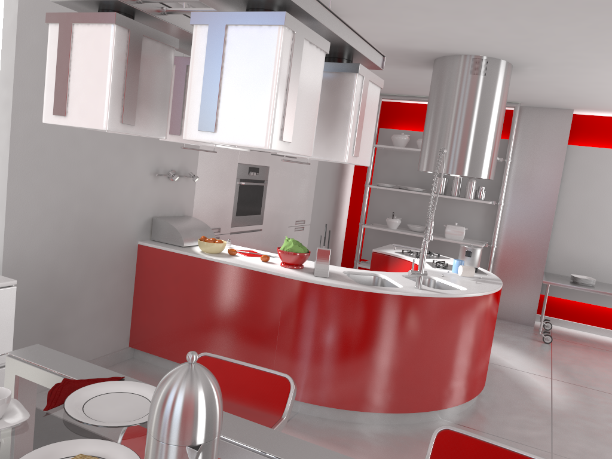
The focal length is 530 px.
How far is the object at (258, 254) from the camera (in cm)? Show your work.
Opposite edges: (236, 252), (278, 256)
Real size ≈ 30.9 cm
Apparent size = √((278 − 236)² + (256 − 252)²) = 42 px
Depth = focal length × real size ÷ apparent size = 530 × 30.9 ÷ 42 = 389.9 cm
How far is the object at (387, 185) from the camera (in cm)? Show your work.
Opposite edges: (376, 184), (395, 186)
Real size ≈ 23.7 cm
Apparent size = √((395 − 376)² + (186 − 184)²) = 19 px
Depth = focal length × real size ÷ apparent size = 530 × 23.7 ÷ 19 = 661.1 cm
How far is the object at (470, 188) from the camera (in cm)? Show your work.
Opposite edges: (472, 178), (469, 199)
Real size ≈ 24.5 cm
Apparent size = √((472 − 469)² + (199 − 178)²) = 21 px
Depth = focal length × real size ÷ apparent size = 530 × 24.5 ÷ 21 = 618.3 cm
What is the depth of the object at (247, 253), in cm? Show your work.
Opposite edges: (236, 252), (262, 255)
Real size ≈ 18.7 cm
Apparent size = √((262 − 236)² + (255 − 252)²) = 26 px
Depth = focal length × real size ÷ apparent size = 530 × 18.7 ÷ 26 = 381.2 cm
